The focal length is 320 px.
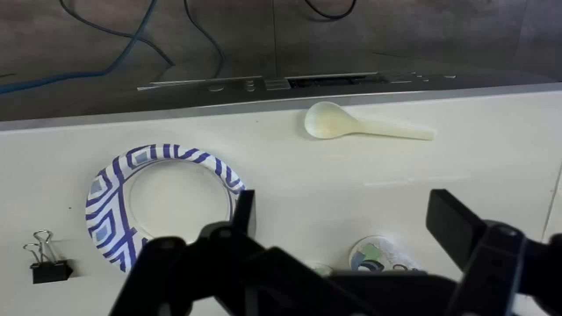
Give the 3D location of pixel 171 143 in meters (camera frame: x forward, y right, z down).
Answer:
(0.310, -0.107, -0.015)

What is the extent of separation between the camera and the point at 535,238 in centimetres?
41.4

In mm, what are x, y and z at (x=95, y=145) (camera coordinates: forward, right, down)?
(302, -175, -14)

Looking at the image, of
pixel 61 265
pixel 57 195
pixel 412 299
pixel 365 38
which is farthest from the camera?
pixel 365 38

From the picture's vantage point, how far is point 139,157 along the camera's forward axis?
0.298 metres

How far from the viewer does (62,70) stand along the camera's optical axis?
905 millimetres

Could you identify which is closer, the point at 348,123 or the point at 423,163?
the point at 348,123

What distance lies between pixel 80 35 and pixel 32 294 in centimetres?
76.6

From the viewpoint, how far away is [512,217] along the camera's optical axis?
0.395m

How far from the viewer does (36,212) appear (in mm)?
320

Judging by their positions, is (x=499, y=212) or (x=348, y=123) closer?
(x=348, y=123)

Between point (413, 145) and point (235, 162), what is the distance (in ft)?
0.618

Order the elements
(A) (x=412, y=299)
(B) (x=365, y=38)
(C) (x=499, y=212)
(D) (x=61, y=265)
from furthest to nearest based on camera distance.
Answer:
(B) (x=365, y=38) > (C) (x=499, y=212) > (D) (x=61, y=265) > (A) (x=412, y=299)

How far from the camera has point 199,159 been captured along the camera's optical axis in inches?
12.00

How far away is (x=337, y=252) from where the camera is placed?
383mm

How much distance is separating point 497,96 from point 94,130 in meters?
0.401

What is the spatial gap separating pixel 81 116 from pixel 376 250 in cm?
33.7

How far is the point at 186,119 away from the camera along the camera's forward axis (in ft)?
0.998

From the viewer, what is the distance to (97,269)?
35.1 centimetres

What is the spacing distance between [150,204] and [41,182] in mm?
101

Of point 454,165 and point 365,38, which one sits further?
point 365,38

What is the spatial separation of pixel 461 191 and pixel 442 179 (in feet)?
0.103

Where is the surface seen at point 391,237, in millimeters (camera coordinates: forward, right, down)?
(384, 130, 92)
